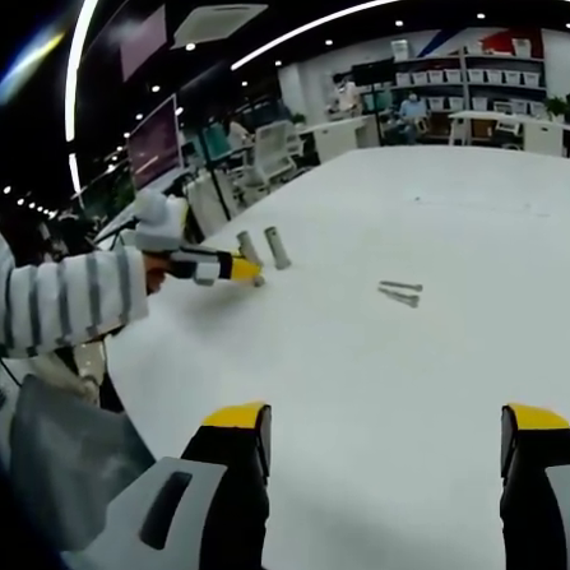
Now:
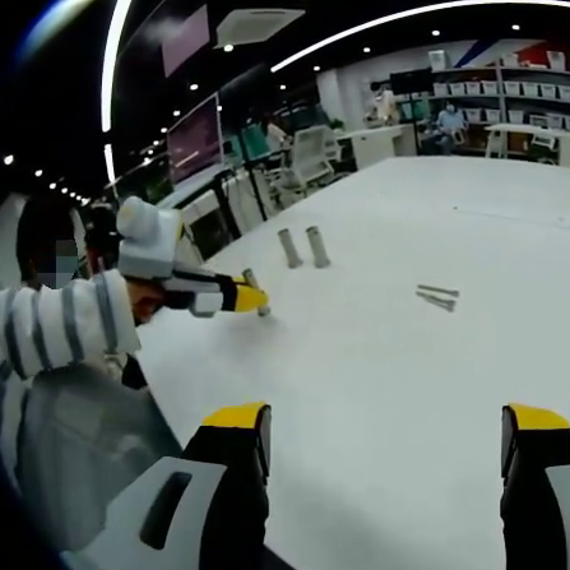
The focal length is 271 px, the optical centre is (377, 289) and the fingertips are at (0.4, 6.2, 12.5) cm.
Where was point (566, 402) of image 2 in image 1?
[546, 396]
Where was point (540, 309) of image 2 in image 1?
[509, 299]
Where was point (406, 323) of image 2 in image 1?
[370, 322]
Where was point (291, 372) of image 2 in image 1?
[260, 378]
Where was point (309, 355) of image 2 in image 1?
[275, 360]
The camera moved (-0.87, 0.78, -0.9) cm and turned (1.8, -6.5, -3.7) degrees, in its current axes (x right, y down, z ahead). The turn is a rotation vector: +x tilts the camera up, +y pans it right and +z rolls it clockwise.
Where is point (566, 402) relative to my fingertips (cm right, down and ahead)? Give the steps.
Same point in image 1: (546, 396)
Lens distortion: too large to triangulate
Depth: about 17.4 cm
Right of the camera: about 16.1 cm
Down from the camera: about 9.7 cm
From the fingertips = (right, down, depth) - fingertips = (16.1, 9.7, 17.4) - (0.4, 6.2, 12.5) = (15.7, 3.5, 4.9) cm
Is that point where the fingertips would close? no
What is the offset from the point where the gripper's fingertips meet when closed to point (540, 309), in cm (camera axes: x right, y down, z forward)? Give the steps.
Same point in image 1: (509, 299)
Lens distortion: too large to triangulate
Depth: about 26.6 cm
Right of the camera: about 18.3 cm
Down from the camera: about 2.3 cm
From the fingertips = (right, down, depth) - fingertips = (18.3, 2.3, 26.6) - (0.4, 6.2, 12.5) = (17.9, -3.9, 14.1) cm
Is that point where the fingertips would close? no
